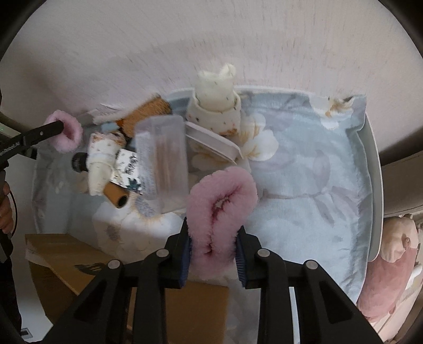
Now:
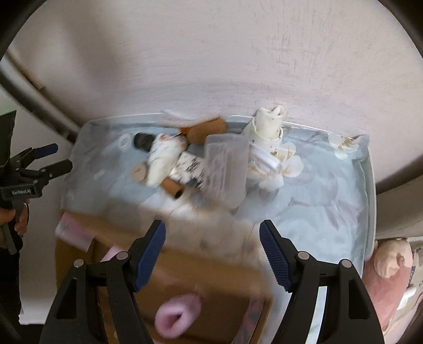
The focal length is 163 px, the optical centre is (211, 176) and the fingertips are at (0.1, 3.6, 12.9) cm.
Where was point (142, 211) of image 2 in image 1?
[95, 223]
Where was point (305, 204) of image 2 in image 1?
[284, 197]
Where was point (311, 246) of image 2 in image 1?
[297, 252]
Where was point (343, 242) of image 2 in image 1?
[341, 241]
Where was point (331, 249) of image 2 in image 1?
[325, 252]
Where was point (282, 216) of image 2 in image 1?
[253, 216]
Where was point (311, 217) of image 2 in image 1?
[294, 214]
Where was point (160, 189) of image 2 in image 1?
[106, 198]
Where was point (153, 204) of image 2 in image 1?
[104, 214]
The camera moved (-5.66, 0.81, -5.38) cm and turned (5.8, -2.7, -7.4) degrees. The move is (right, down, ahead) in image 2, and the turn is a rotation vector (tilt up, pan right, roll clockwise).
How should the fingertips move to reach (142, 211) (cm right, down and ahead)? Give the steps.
Match in image 1: (95, 223)
Lens distortion: too large to triangulate
Estimated depth ~ 23.9 cm
Right of the camera ~ -11.0 cm
Down from the camera ~ 5.5 cm
Offset = (right, down, depth) - fingertips = (-11.0, 5.5, 23.9) - (0.1, 3.6, 12.9) = (-11.1, 1.9, 11.0) cm
Between the fingers? no
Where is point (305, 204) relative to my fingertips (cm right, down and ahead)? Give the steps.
Match in image 1: (284, 197)
Lens distortion: too large to triangulate
Estimated depth ~ 21.3 cm
Right of the camera ~ 14.1 cm
Down from the camera ~ 4.2 cm
Offset = (right, down, depth) - fingertips = (14.1, 4.2, 21.3) - (0.1, 3.6, 12.9) = (14.0, 0.6, 8.4) cm
Between the fingers? no
